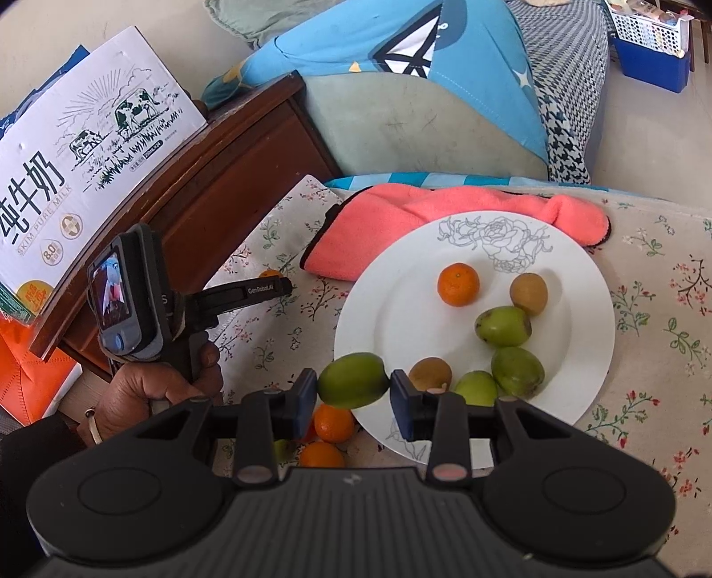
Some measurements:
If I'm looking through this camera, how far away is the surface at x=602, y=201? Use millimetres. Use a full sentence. The z-distance from the camera to the surface at x=602, y=201 is 237 millimetres.
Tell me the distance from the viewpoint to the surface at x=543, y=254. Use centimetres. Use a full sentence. The surface at x=543, y=254 sits 21.9 centimetres from the camera.
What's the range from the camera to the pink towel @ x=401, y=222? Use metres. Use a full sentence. The z-distance from the camera to the pink towel @ x=401, y=222 is 0.305 metres.
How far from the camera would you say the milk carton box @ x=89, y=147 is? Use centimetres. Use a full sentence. The distance from the camera to the milk carton box @ x=89, y=147 is 27.8 centimetres.
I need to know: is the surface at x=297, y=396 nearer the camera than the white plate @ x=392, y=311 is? Yes
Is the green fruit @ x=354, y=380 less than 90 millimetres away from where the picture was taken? No
